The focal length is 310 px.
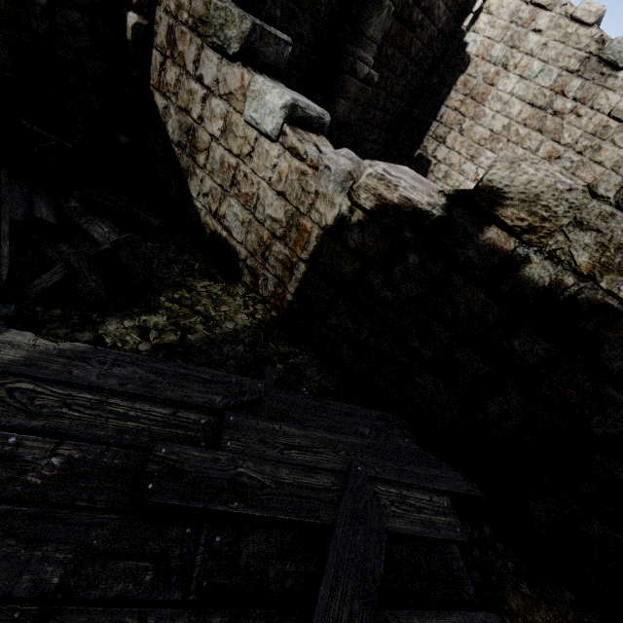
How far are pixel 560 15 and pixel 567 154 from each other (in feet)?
11.7

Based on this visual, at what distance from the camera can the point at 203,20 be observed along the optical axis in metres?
3.92

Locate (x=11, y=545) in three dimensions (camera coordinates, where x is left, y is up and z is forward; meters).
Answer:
(1.50, -1.17, 1.56)

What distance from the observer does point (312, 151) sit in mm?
3531

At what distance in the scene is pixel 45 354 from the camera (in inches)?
93.0

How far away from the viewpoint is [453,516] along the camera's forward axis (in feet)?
8.79

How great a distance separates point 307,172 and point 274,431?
271 centimetres

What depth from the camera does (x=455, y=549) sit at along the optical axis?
2.45m

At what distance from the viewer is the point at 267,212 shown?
398 centimetres

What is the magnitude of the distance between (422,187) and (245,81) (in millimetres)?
2542

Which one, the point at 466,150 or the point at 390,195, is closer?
the point at 390,195

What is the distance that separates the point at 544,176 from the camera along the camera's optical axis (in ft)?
7.36

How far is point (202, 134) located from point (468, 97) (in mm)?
9690

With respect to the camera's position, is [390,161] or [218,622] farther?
[390,161]

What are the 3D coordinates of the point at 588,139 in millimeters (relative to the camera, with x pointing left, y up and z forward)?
(-7626, 4731, 8578)

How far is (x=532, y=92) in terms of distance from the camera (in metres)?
9.05

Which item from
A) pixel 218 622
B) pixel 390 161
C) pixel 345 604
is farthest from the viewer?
pixel 390 161

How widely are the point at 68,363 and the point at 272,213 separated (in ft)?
8.62

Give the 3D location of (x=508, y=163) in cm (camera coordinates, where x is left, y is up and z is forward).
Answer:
(-149, 112, 235)

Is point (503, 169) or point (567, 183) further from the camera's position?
point (503, 169)

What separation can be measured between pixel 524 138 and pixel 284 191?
9.57 meters

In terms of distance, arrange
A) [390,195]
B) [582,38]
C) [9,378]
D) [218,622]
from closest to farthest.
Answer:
[218,622]
[9,378]
[390,195]
[582,38]

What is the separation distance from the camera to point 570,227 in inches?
88.9
